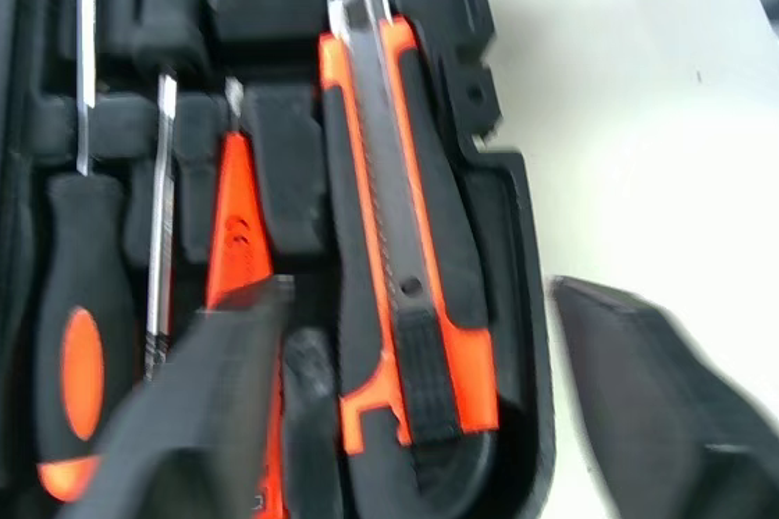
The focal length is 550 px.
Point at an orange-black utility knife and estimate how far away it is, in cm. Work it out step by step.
Pixel: (404, 280)
Edge pixels: (342, 260), (477, 252)
Span in pixels = sqrt((477 - 342)^2 + (260 - 252)^2) = 135 px
True span ≈ 3.6 cm
Depth = focal length * true span / span in pixels = 550 * 3.6 / 135 = 14.7 cm
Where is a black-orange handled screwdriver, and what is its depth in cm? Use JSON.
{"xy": [70, 348], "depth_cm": 13.3}
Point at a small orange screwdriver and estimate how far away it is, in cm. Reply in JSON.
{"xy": [241, 242], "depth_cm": 14.8}
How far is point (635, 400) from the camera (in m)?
0.07
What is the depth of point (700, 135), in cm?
19.2
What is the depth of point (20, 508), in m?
0.13
